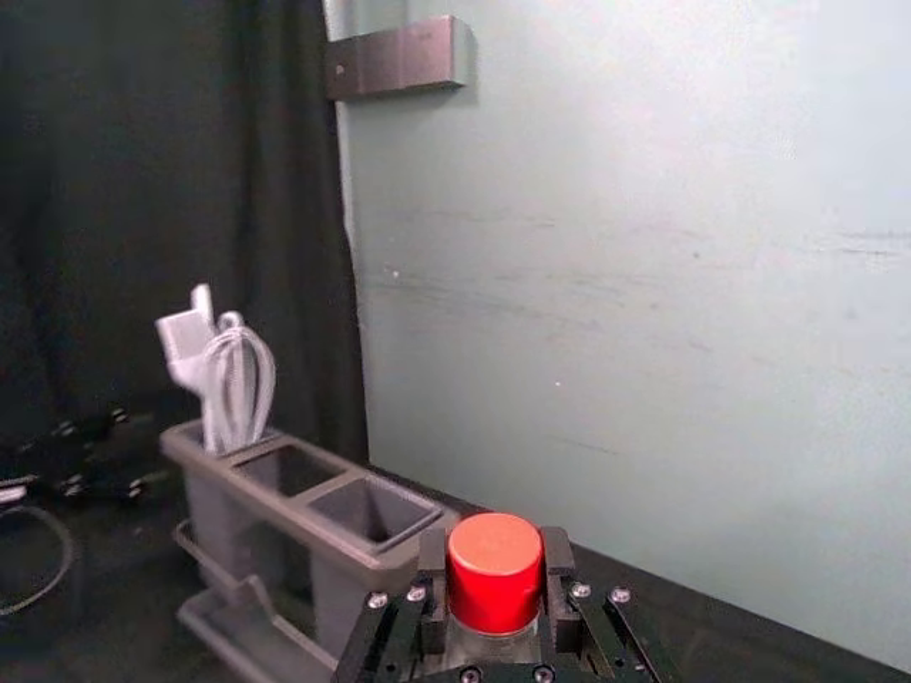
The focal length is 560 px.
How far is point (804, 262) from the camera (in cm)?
63.3
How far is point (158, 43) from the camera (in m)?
0.804
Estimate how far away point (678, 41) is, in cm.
65.7
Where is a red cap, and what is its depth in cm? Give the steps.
Location: (496, 561)
Opposite edges: (449, 574), (543, 574)
Size in pixels = 543 - 449 = 94 px
Real size ≈ 2.4 cm
Distance = focal length · real size / size in pixels = 560 · 2.4 / 94 = 14.3 cm
